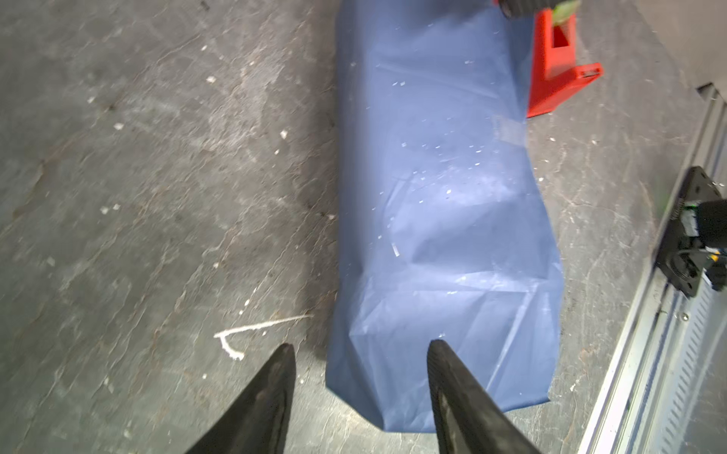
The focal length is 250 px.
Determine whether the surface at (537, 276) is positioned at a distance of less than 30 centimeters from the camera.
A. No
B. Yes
B.
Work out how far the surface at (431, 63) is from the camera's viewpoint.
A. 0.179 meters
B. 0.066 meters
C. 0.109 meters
A.
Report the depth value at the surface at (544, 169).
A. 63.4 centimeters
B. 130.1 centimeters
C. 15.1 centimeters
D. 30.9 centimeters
D.
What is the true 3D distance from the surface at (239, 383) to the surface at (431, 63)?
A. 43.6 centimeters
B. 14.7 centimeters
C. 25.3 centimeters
C.
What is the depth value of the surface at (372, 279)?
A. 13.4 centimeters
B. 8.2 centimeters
A.
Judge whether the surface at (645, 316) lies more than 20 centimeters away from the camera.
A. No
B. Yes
B.
